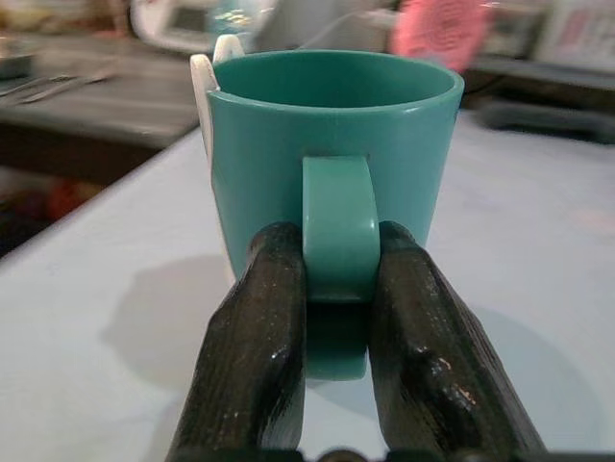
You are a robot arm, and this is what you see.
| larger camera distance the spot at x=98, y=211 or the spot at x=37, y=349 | the spot at x=98, y=211 |
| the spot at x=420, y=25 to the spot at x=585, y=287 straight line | 443 millimeters |
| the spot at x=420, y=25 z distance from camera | 543 millimeters |
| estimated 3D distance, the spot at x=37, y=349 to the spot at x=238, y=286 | 142 millimeters |
